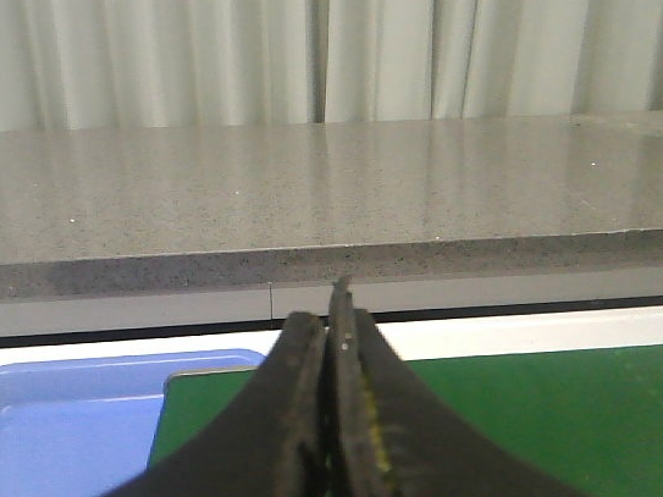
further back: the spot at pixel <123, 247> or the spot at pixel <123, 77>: The spot at pixel <123, 77>
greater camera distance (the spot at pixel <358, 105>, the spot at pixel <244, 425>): The spot at pixel <358, 105>
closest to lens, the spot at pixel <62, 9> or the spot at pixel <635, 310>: The spot at pixel <635, 310>
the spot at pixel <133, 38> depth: 1.13 meters
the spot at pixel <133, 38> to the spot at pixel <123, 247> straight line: 0.67 meters
